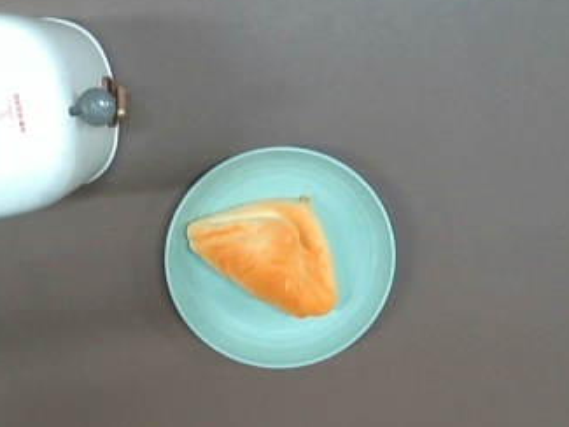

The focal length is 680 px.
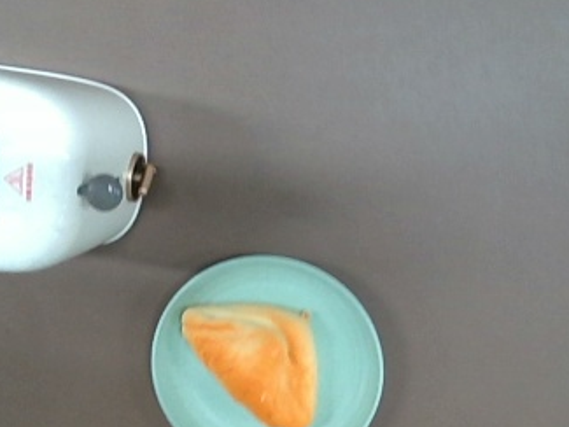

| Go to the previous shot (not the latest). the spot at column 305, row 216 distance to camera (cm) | 57.2 |
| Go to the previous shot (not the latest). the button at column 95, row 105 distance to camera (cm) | 42.5 |
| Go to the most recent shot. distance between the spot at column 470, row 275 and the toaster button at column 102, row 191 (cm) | 30.6 |
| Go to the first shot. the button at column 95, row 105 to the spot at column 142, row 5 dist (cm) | 16.3 |
